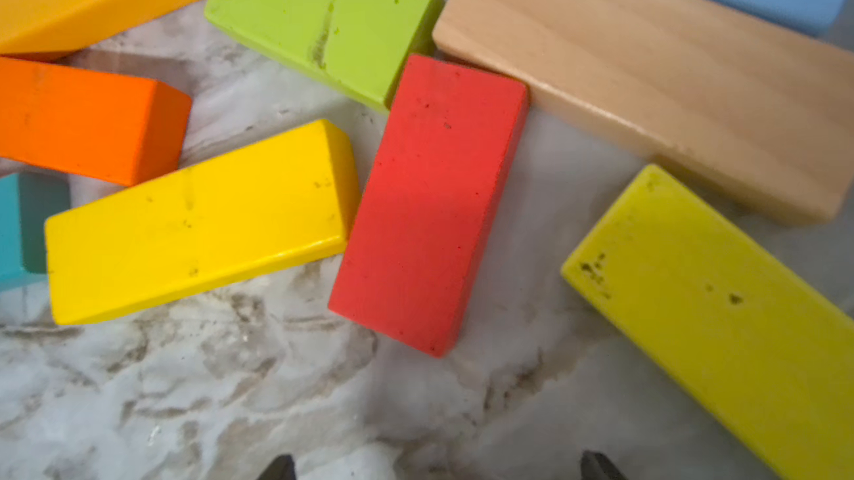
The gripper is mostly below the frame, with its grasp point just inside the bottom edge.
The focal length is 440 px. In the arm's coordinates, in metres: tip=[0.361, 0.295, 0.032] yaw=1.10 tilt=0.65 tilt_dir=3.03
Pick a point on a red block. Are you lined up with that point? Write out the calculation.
Red block: at (431, 203)
Going straight down, the gripper lands at: (457, 457)
Offset right in the image ≈ -0.002 m
Offset up in the image ≈ 0.055 m
Image right, in the arm's axes = (cos(yaw), sin(yaw)) = (cos(1.10), sin(1.10)) = (0.454, 0.891)
Image up, in the arm's axes = (-sin(yaw), cos(yaw)) = (-0.891, 0.454)
Move = offset right × image right + offset up × image up = -0.002 × (0.454, 0.891) + 0.055 × (-0.891, 0.454) = (-0.050, 0.023) m
Goal = tip + move = (0.361, 0.295) + (-0.050, 0.023) = (0.311, 0.318) m
Distance to move = √((-0.050)² + 0.023²) = 0.055 m
Lined up (within 0.02 m)? 0.055 ≥ 0.02, so no
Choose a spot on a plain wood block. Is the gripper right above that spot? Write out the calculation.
Plain wood block: at (666, 66)
Going straight down, the gripper lands at: (457, 457)
Offset right in the image ≈ 0.048 m
Offset up in the image ≈ 0.080 m
Image right, in the arm's axes = (cos(yaw), sin(yaw)) = (cos(1.10), sin(1.10)) = (0.454, 0.891)
Image up, in the arm's axes = (-sin(yaw), cos(yaw)) = (-0.891, 0.454)
Move = offset right × image right + offset up × image up = 0.048 × (0.454, 0.891) + 0.080 × (-0.891, 0.454) = (-0.049, 0.079) m
Goal = tip + move = (0.361, 0.295) + (-0.049, 0.079) = (0.312, 0.374) m
Distance to move = √((-0.049)² + 0.079²) = 0.093 m
Lined up (within 0.02 m)? 0.093 ≥ 0.02, so no
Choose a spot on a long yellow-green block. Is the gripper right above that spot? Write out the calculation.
Long yellow-green block: at (809, 380)
Going straight down, the gripper lands at: (457, 457)
Offset right in the image ≈ 0.068 m
Offset up in the image ≈ 0.022 m
Image right, in the arm's axes = (cos(yaw), sin(yaw)) = (cos(1.10), sin(1.10)) = (0.454, 0.891)
Image up, in the arm's axes = (-sin(yaw), cos(yaw)) = (-0.891, 0.454)
Move = offset right × image right + offset up × image up = 0.068 × (0.454, 0.891) + 0.022 × (-0.891, 0.454) = (0.011, 0.071) m
Goal = tip + move = (0.361, 0.295) + (0.011, 0.071) = (0.372, 0.366) m
Distance to move = √(0.011² + 0.071²) = 0.072 m
Lined up (within 0.02 m)? 0.072 ≥ 0.02, so no
